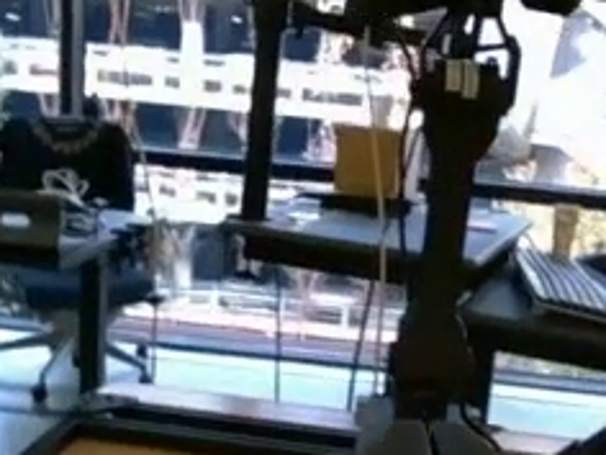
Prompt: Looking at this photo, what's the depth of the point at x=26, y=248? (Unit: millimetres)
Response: 2064 millimetres.

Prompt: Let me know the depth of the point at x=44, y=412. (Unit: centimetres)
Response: 307.0 centimetres.

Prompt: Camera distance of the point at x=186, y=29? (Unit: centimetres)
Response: 338.5 centimetres.

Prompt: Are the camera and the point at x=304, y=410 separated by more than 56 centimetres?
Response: Yep.

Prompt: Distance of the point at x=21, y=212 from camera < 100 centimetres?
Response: Nope.

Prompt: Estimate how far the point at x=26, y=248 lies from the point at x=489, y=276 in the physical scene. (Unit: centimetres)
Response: 116.2 centimetres.

